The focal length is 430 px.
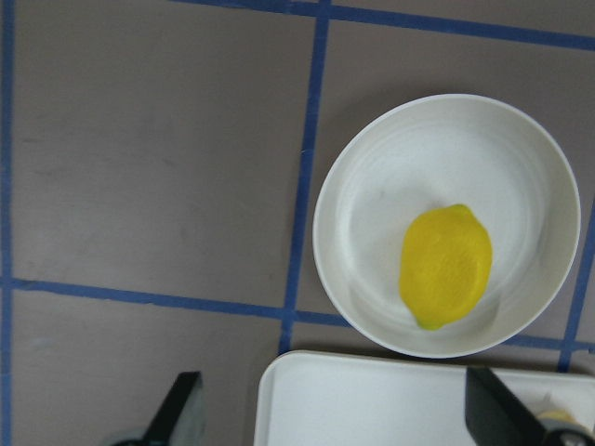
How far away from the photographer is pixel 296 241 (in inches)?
13.90

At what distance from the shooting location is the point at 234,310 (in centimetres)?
36.4

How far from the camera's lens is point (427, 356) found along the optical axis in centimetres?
34.3

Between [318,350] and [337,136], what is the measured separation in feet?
0.593

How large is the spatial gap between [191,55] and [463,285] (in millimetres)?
260

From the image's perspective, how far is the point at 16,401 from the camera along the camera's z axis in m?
0.382

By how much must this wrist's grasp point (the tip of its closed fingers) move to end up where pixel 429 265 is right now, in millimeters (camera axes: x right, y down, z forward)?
(77, -29, 137)

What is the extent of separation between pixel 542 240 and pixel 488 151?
8.3 cm

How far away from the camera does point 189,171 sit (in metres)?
0.344

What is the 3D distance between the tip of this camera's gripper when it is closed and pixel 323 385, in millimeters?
227

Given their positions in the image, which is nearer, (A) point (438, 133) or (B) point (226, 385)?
(A) point (438, 133)

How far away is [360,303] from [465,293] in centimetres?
8.5

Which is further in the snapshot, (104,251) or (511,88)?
(104,251)

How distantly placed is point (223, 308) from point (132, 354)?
0.297ft

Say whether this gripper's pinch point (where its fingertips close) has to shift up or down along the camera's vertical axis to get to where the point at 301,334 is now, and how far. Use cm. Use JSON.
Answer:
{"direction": "down", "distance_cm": 3.7}

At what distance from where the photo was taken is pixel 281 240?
1.158ft

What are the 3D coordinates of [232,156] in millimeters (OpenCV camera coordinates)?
(-53, -53, 341)

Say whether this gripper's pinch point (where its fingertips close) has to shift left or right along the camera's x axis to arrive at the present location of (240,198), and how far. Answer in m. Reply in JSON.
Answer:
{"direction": "left", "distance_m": 0.059}

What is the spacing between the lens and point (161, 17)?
323 millimetres

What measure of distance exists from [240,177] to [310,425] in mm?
223

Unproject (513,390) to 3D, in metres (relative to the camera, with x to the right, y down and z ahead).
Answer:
(0.183, 0.144, 0.369)

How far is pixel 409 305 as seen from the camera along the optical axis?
31.3 centimetres

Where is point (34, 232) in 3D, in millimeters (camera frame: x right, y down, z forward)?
(-217, 8, 354)

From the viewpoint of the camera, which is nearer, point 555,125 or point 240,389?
point 555,125

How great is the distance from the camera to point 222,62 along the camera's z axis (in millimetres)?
329
